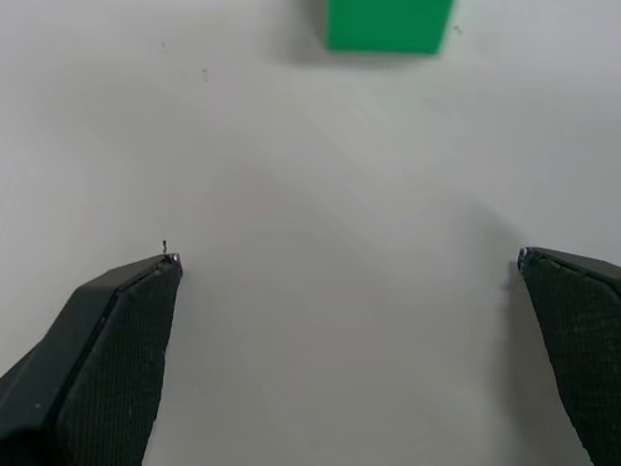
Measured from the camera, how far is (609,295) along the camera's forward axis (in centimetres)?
7.3

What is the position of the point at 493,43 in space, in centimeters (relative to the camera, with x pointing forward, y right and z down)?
(13.8, 5.1, -5.3)

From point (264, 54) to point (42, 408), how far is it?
11.2cm

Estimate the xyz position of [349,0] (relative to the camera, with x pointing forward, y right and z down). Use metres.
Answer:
(0.123, 0.010, -0.057)

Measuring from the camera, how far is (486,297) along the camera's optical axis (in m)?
0.101

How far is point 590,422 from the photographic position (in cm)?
7.5

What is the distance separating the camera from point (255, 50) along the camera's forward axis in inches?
5.54

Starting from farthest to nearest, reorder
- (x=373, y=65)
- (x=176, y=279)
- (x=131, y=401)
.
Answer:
(x=373, y=65) → (x=176, y=279) → (x=131, y=401)

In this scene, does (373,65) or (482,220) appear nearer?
(482,220)

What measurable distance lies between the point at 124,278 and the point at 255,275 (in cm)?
3.0

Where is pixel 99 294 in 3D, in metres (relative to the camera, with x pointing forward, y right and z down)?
(0.073, -0.031, 0.009)

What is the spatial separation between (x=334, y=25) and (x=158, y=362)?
95mm

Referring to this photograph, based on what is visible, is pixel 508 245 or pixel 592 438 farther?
pixel 508 245

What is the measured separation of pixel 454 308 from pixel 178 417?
0.188 feet

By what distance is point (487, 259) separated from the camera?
0.105 m

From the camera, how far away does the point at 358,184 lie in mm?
116

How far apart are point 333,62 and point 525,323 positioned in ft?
0.277

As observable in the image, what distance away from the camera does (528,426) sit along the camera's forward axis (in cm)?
8.8

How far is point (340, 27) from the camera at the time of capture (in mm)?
131

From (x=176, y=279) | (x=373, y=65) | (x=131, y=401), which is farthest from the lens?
(x=373, y=65)

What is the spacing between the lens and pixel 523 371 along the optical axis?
3.68 inches

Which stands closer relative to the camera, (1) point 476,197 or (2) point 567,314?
(2) point 567,314

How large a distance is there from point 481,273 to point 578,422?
1.37 inches
